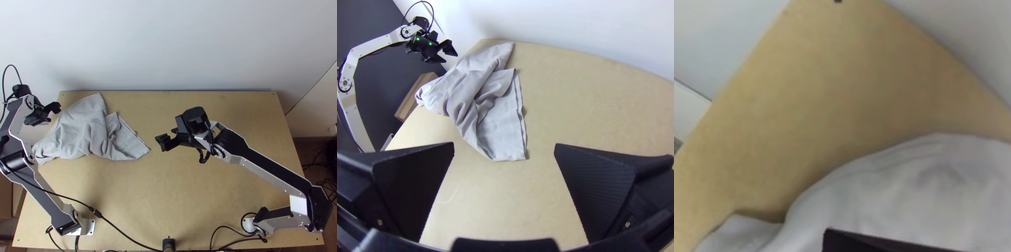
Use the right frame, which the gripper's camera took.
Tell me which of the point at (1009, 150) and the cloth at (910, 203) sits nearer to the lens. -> cloth at (910, 203)
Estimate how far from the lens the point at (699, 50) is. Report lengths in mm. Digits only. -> 415
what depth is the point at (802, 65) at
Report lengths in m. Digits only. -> 0.201
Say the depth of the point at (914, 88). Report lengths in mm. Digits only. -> 231
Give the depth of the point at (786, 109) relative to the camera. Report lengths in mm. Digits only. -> 188
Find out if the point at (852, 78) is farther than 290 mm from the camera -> no
